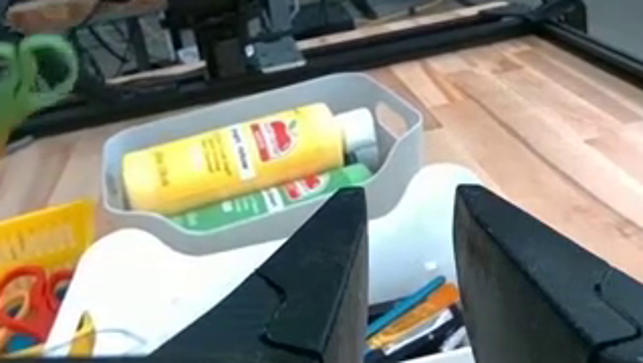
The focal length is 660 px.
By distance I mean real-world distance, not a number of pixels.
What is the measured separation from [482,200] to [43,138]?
2.335 feet

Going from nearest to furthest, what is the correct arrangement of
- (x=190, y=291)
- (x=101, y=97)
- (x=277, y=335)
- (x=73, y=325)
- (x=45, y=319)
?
(x=277, y=335)
(x=73, y=325)
(x=190, y=291)
(x=45, y=319)
(x=101, y=97)

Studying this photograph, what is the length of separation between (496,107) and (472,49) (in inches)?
7.16

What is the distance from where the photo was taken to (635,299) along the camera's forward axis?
6.8 centimetres

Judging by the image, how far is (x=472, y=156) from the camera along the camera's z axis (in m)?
0.52

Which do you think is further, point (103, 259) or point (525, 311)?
point (103, 259)

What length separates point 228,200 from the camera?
40.8 cm

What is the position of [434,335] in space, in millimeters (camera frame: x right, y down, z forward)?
(54, 72, 317)

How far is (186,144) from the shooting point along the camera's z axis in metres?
0.42

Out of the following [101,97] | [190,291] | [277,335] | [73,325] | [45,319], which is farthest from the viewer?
[101,97]

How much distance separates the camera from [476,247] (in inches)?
3.82

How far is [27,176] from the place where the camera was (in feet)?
2.10

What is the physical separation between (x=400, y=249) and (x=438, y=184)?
4.0 cm

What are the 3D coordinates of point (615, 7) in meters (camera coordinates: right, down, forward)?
(1.660, -0.978, 3.522)

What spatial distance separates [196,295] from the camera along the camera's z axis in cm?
35.5

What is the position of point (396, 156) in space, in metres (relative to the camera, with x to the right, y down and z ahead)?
(0.044, -0.015, 0.384)

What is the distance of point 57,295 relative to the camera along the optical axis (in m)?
0.42

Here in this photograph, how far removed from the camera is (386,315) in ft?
1.09

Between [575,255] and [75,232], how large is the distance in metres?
0.39

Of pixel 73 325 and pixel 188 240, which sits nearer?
pixel 73 325

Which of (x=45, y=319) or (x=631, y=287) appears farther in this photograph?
(x=45, y=319)

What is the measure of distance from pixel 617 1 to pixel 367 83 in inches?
145.99

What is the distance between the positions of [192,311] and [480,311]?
0.28 meters
